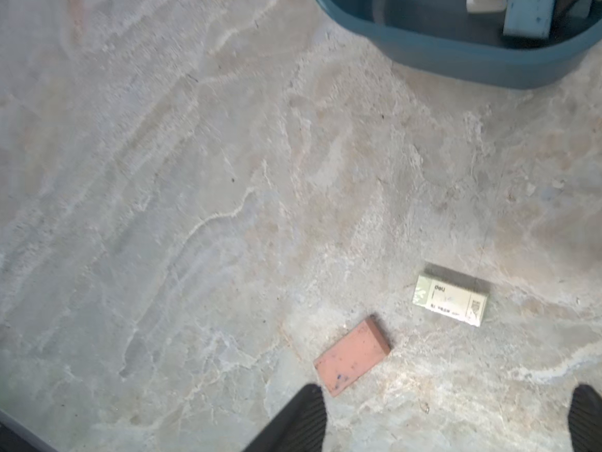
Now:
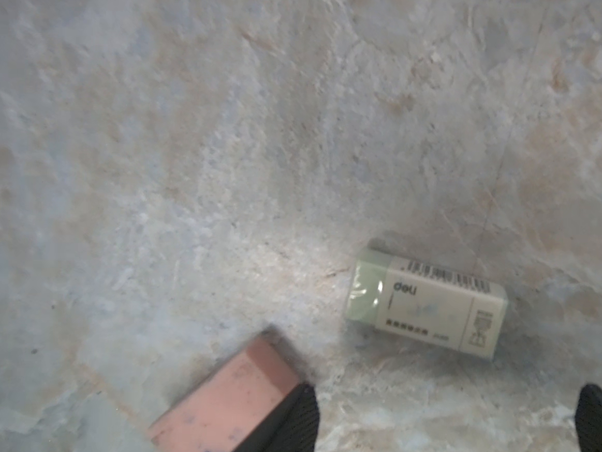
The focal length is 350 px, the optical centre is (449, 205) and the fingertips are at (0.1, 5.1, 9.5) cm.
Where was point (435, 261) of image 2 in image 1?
[455, 279]
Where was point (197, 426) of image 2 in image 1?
[336, 360]
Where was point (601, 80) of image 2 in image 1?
[530, 196]
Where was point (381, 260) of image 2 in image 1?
[429, 277]
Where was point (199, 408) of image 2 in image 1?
[338, 350]
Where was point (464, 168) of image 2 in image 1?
[469, 235]
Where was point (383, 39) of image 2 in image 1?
[435, 180]
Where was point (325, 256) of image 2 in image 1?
[404, 276]
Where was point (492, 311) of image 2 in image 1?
[480, 301]
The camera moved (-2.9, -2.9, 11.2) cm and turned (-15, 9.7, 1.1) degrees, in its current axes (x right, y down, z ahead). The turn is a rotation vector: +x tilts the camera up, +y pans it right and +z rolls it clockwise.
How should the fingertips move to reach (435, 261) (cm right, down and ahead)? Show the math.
Same point in image 1: (455, 279)
Lens distortion: small, but non-square pixels can throw off triangulation
Depth by eye ≈ 10.5 cm
Right of the camera = (x - centre x) · depth / focal length = (435 - 449) · 10.5 / 350 = -0.4 cm
Down from the camera = (y - centre y) · depth / focal length = (261 - 205) · 10.5 / 350 = 1.7 cm
From the fingertips = (right, down, depth) - fingertips = (-0.4, 1.7, 10.5) - (0.1, 5.1, 9.5) = (-0.5, -3.4, 1.0) cm
Would closing now pinch that exact spot? no
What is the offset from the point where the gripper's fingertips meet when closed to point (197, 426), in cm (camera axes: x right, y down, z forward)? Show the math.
Same point in image 1: (336, 360)
Lens distortion: small
With the camera's turn undone = (336, 360) rotated by (15, -9.7, -1.1) degrees = (280, 269)
Disparity in y = 269 - 426 = -157 px
Pixels from centre = 269 - 205 = 64 px
Depth = (focal length · move down - pixels from centre · move ahead) / disparity = (350 · (-2.9) - 64 · 11.2) / (-157) = (-1015 - 716.8) / (-157) = -1731.8 / (-157) = 11.0 cm
Right of the camera ≈ -7.9 cm
Down from the camera ≈ 6.5 cm
From the fingertips = (right, down, depth) - fingertips = (-7.9, 6.5, 11.0) - (0.1, 5.1, 9.5) = (-8.0, 1.4, 1.5) cm
Would closing now pinch that exact spot? no
